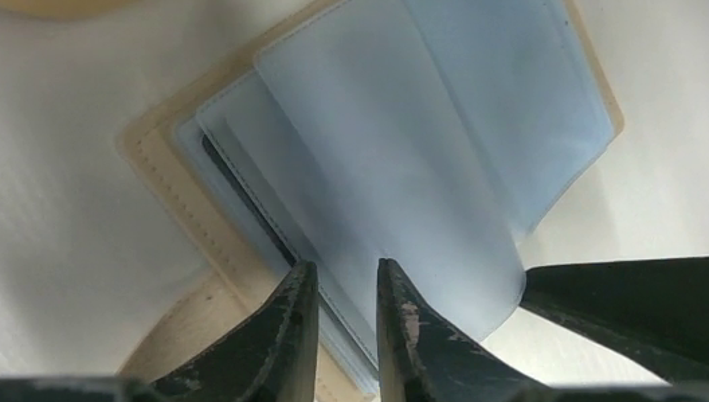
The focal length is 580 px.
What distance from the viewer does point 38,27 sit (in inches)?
5.17

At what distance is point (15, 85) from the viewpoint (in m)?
0.13

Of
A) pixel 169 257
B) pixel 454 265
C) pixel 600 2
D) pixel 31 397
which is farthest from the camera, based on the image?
pixel 600 2

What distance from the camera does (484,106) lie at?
0.619 ft

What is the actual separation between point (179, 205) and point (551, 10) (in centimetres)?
14.6

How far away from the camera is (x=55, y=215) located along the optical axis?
0.13m

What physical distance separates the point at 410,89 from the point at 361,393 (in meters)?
0.09

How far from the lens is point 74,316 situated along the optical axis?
13.6 centimetres

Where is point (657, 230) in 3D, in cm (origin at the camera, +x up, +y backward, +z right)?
(-1.3, -24.9, 13.0)

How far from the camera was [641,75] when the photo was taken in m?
0.24

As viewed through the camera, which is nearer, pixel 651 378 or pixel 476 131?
pixel 476 131

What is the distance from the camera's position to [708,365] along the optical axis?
12.2 cm

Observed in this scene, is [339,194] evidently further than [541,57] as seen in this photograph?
No

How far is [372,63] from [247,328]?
90mm

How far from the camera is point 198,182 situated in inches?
5.88

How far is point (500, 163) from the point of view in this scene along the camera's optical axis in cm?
19.3

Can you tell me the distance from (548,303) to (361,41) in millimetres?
89

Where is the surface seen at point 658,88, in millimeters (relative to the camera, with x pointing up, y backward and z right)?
(49, -248, 131)

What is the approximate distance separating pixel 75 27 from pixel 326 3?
68 mm

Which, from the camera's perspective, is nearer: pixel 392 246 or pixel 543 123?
pixel 392 246

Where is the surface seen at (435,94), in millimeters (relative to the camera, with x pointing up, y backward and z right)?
(31, -173, 24)

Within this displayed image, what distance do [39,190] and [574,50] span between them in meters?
0.18

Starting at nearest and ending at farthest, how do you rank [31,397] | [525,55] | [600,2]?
[31,397]
[525,55]
[600,2]
